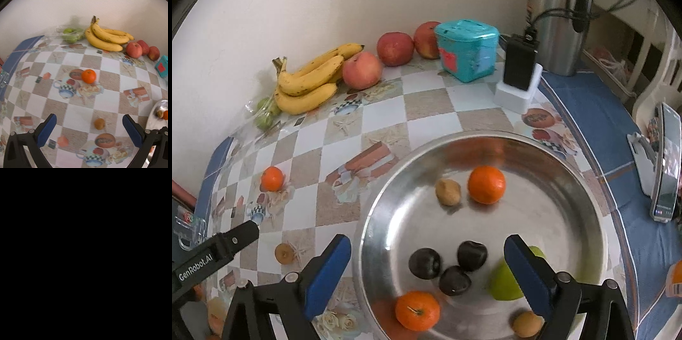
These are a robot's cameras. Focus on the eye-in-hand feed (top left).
In camera coordinates, the checked tablecloth seen at column 74, row 54 has a depth of 0.286m.
The distance from the camera to the small brown kiwi seen at column 99, row 123 is 0.155m.
Relative to the camera, the loose orange seen at column 88, row 76 sits at a depth of 0.204m.
Of the two, the spot at pixel column 91, row 67 and the spot at pixel column 129, row 138, the one nearest the camera is the spot at pixel column 129, row 138.
The depth of the spot at pixel column 129, row 37 is 0.267m.
Between the spot at pixel column 63, row 90 and the spot at pixel column 27, row 55, the one more in the foreground is the spot at pixel column 63, row 90.
The distance from the loose orange seen at column 88, row 76 to the checked tablecloth seen at column 74, row 54 is 0.133m.
Looking through the camera, the spot at pixel column 128, row 99 is about 0.200m away.
